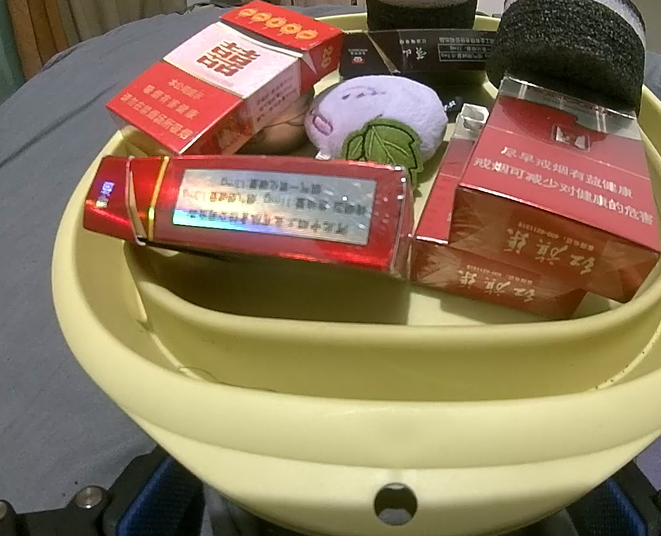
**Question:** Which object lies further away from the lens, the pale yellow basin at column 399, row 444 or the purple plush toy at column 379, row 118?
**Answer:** The purple plush toy.

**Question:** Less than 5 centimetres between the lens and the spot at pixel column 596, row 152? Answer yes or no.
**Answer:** no

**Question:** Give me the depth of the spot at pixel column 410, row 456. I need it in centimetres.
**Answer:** I'd say 5.0 centimetres.

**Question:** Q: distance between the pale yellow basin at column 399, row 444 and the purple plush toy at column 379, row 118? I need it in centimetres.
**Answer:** Approximately 9.3 centimetres.

